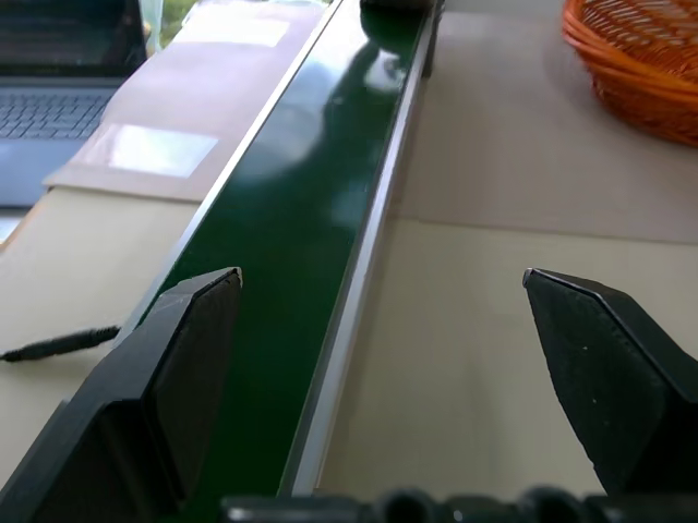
I'd like to know the distance between the surface at (185, 43) and the surface at (141, 470).
(A) 1.040 meters (B) 0.532 meters
B
what depth is the surface at (200, 149) at
(A) 0.191 meters (B) 0.103 meters (C) 0.354 meters (D) 0.056 meters
C
The surface at (185, 43) or the surface at (140, 506): which one is farther away from the camera?
(A) the surface at (140, 506) (B) the surface at (185, 43)
B
Along the viewing direction, how far away is the surface at (177, 445)?
(A) 0.065 meters (B) 0.098 meters
A
How far is it from the surface at (140, 506) over to the surface at (177, 445)?
(A) 0.022 meters (B) 0.011 meters
B
From the camera, how far is the surface at (185, 339)?
(A) 0.070 meters (B) 0.199 meters (C) 0.140 meters (D) 0.099 meters
A
Is the surface at (20, 352) farther from the camera than the surface at (141, 470), or is it the other way around?
(A) the surface at (141, 470) (B) the surface at (20, 352)
B
